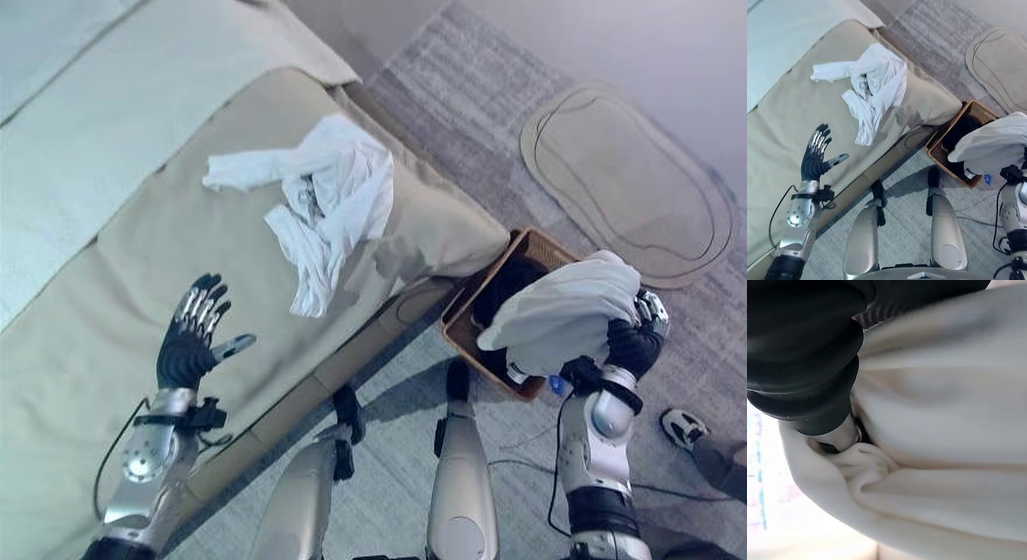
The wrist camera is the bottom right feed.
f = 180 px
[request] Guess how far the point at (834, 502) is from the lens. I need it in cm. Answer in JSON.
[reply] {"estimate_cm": 8}
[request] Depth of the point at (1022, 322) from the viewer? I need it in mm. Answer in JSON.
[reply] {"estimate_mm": 66}
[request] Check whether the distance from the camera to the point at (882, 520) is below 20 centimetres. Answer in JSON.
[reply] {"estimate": true}
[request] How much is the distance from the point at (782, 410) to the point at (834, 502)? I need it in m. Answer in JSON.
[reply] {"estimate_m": 0.05}
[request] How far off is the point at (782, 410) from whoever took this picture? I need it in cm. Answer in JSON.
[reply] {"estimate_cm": 6}
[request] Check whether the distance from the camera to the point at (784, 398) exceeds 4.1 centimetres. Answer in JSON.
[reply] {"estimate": true}
